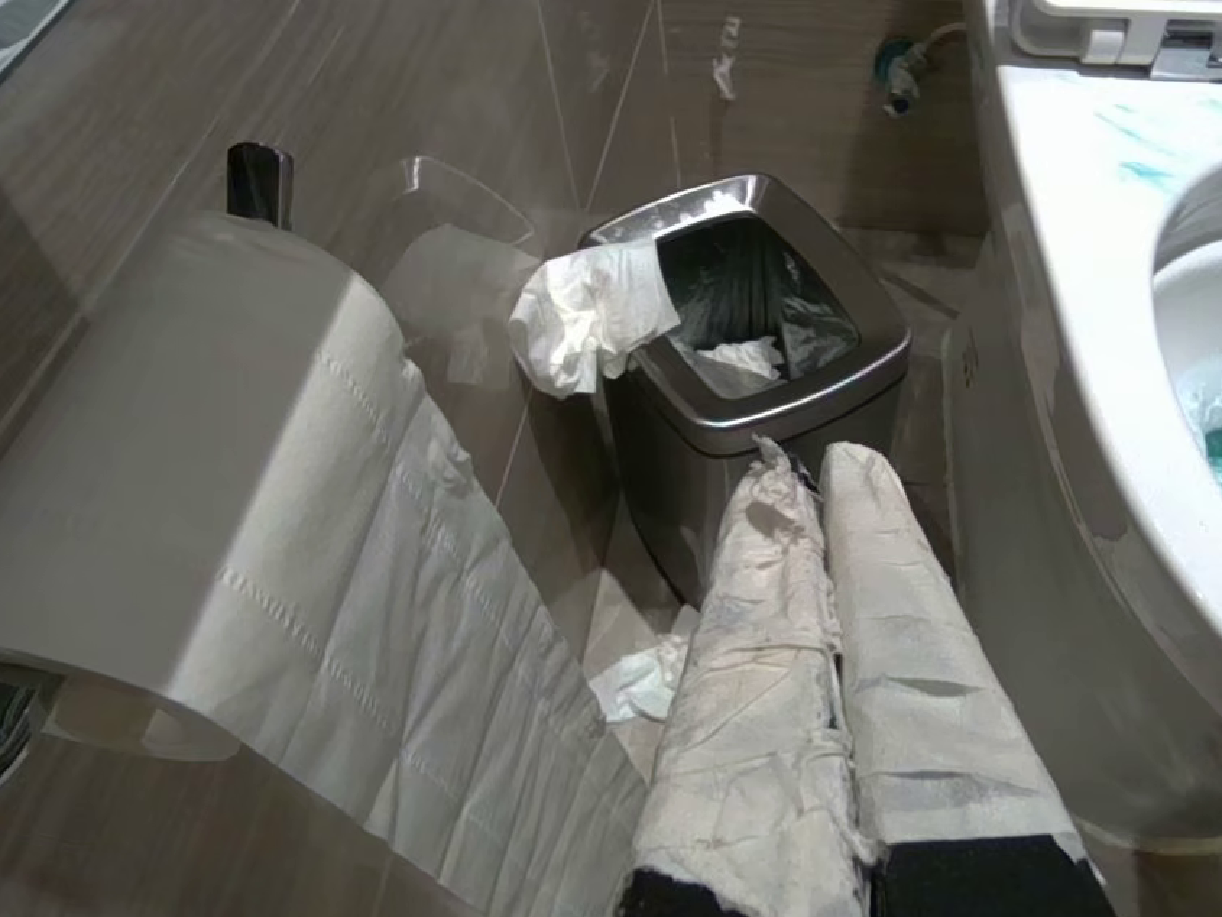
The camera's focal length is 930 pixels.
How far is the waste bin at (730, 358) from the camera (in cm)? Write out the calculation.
Actual size ≈ 22.0 cm
Edge pixels: (614, 439), (867, 265)
Size in the image = √((867 - 614)² + (439 - 265)²) = 307 px
Distance from the camera = focal length · actual size / size in the image = 930 · 22.0 / 307 = 66.6 cm
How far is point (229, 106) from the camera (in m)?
0.290
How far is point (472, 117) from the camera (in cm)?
48.2
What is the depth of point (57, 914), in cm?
26.2
